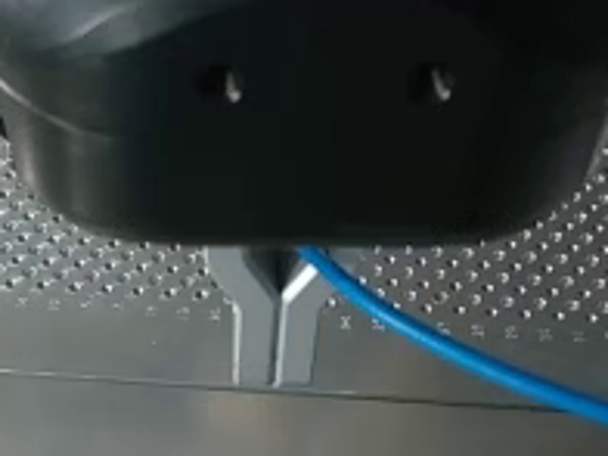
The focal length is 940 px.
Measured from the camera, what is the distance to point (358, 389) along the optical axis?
1.777ft

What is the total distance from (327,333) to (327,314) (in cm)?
1.5

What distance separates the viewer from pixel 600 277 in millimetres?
625

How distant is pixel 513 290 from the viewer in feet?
2.00

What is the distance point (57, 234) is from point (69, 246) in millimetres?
14

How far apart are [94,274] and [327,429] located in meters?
0.18

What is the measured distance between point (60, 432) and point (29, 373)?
0.151ft

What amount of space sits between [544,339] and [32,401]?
1.004 feet

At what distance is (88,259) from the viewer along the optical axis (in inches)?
23.38

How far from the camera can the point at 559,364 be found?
1.873ft

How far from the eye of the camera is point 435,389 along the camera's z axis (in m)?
0.55

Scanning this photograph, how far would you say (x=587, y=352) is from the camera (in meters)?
0.58

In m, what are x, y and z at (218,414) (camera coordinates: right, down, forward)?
(-0.047, 0.104, 0.520)

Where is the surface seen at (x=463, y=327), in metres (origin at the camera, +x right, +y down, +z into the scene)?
(0.097, 0.061, 0.584)

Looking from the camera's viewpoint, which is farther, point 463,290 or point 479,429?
point 463,290

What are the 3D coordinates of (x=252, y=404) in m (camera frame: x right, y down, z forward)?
(-0.028, 0.100, 0.527)

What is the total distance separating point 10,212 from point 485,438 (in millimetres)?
335

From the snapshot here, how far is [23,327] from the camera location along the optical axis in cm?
54.9

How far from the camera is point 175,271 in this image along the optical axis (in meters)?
0.59

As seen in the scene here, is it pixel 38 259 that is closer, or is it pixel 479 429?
pixel 479 429
